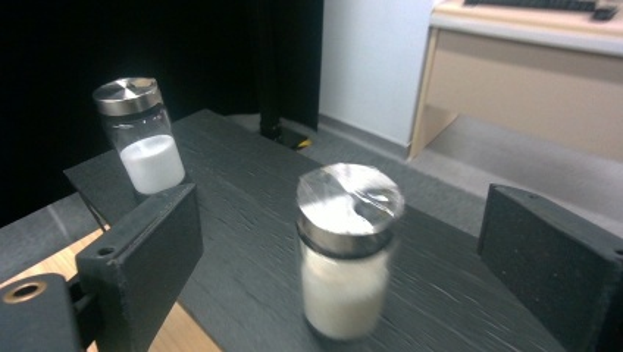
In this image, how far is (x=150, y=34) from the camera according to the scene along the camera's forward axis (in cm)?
92.5

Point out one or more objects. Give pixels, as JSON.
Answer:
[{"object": "jar", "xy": [346, 253]}]

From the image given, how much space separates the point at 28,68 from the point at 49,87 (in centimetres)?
5.1

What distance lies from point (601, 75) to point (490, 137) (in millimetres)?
929

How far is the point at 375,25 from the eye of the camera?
1588 mm

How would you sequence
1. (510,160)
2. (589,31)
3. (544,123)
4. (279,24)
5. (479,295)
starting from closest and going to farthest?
(479,295)
(589,31)
(544,123)
(279,24)
(510,160)

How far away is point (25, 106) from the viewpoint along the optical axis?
0.715 metres

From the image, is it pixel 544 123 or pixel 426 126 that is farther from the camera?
pixel 426 126

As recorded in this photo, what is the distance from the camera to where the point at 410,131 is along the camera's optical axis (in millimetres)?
1774

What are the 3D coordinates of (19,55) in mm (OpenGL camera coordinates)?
(-629, 261, -686)

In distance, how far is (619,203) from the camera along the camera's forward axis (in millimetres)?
1546

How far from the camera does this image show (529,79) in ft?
4.179

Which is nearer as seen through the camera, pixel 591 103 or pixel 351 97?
pixel 591 103

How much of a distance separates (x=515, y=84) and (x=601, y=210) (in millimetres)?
793

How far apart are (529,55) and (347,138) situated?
1.115 meters

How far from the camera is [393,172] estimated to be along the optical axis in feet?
6.065

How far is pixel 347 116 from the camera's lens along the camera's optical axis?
6.622 ft

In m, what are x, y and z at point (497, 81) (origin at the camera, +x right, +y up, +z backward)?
(0.794, 0.403, -1.356)
